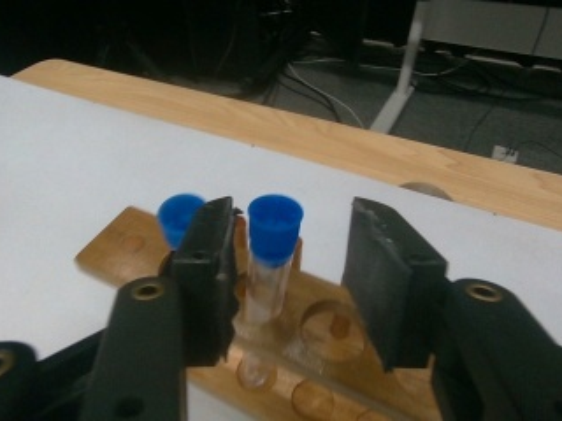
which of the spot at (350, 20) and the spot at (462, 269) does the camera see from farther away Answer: the spot at (350, 20)
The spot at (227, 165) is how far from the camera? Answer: roughly 32.7 cm
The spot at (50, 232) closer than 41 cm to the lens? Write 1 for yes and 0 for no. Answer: 1
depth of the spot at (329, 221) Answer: roughly 28.2 cm
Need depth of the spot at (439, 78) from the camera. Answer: roughly 174.4 cm
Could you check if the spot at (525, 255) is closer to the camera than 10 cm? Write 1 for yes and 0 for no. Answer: 0
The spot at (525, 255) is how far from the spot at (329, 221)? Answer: roughly 13.0 cm
